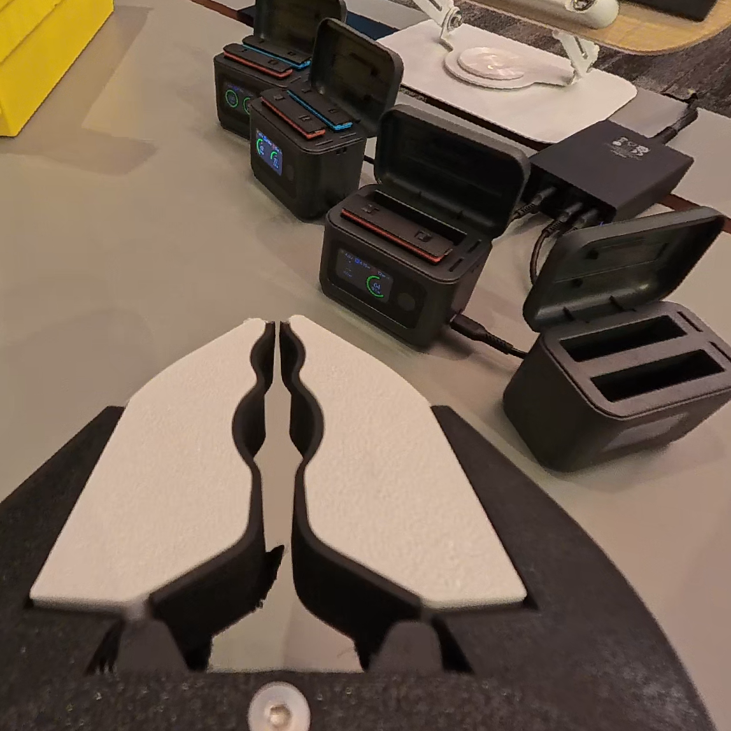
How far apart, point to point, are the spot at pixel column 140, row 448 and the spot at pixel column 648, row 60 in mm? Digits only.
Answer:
2937
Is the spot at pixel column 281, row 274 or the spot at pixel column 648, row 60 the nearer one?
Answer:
spot at pixel column 281, row 274
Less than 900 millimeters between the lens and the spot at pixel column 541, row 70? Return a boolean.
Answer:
True
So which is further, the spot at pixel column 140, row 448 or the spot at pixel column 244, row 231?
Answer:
spot at pixel column 244, row 231
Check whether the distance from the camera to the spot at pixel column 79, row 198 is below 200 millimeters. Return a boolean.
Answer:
False
